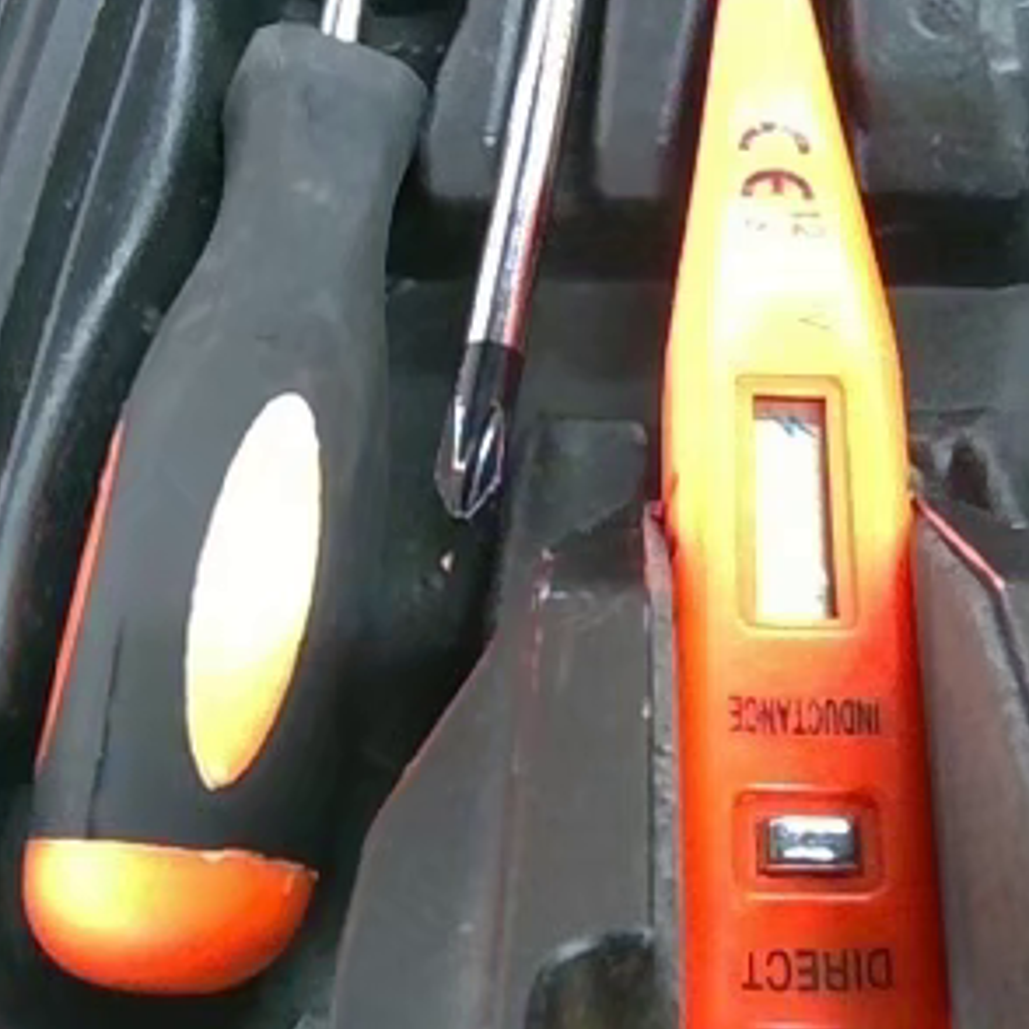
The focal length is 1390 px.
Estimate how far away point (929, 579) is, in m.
0.086
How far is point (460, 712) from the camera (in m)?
0.076
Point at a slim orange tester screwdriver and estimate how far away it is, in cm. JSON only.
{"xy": [817, 1013], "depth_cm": 8.1}
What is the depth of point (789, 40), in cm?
10.6
